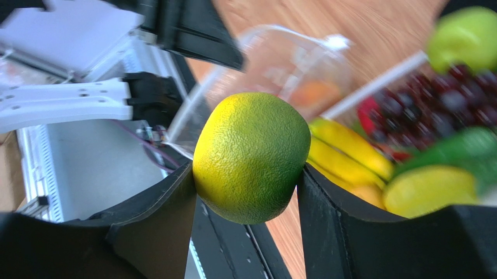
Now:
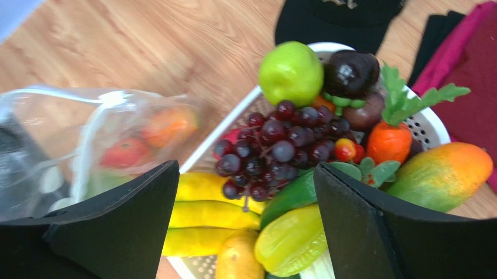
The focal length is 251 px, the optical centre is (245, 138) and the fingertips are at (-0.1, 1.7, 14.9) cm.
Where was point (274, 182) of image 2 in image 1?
[427, 134]
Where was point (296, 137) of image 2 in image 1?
[472, 94]
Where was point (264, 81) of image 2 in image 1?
[437, 45]
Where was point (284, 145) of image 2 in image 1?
[458, 97]
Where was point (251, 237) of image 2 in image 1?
[375, 189]
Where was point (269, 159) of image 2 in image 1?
[426, 113]
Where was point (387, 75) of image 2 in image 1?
out of view
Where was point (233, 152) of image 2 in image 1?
[396, 100]
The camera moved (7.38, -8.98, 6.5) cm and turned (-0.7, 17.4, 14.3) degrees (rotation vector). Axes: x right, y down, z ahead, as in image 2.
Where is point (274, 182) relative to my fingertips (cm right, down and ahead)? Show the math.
Same point in image 1: (427, 134)
Lens distortion: small
Without the rotation = (427, 134) rotated by (0.7, -17.4, -14.3) degrees = (324, 102)
Parallax in y = 102 - 182 = -80 px
Pixels from centre = 102 - 138 = -36 px
Depth = (focal length * move down - pixels from centre * move ahead) / parallax = (251 * (-8.98) - (-36) * 6.5) / (-80) = (-2253.98 - (-234)) / (-80) = -2019.98 / (-80) = 25.2 cm
Right of the camera = (x - centre x) * depth / focal length = (274 - 245) * 25.2 / 251 = 2.9 cm
Down from the camera = (y - centre y) * depth / focal length = (182 - 138) * 25.2 / 251 = 4.4 cm
Offset = (right, down, depth) - fingertips = (2.9, 4.4, 25.2) - (-0.1, 1.7, 14.9) = (3.0, 2.7, 10.3) cm
Between the fingers? no
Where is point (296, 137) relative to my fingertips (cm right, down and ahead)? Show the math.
Same point in image 1: (472, 94)
Lens distortion: small
Without the rotation = (472, 94) rotated by (0.7, -17.4, -14.3) degrees = (348, 62)
Parallax in y = 62 - 137 = -75 px
Pixels from centre = 62 - 138 = -76 px
Depth = (focal length * move down - pixels from centre * move ahead) / parallax = (251 * (-8.98) - (-76) * 6.5) / (-75) = (-2253.98 - (-494)) / (-75) = -1759.98 / (-75) = 23.5 cm
Right of the camera = (x - centre x) * depth / focal length = (296 - 245) * 23.5 / 251 = 4.8 cm
Down from the camera = (y - centre y) * depth / focal length = (137 - 138) * 23.5 / 251 = -0.1 cm
Offset = (right, down, depth) - fingertips = (4.8, -0.1, 23.5) - (-0.1, 1.7, 14.9) = (4.9, -1.8, 8.6) cm
Between the fingers? no
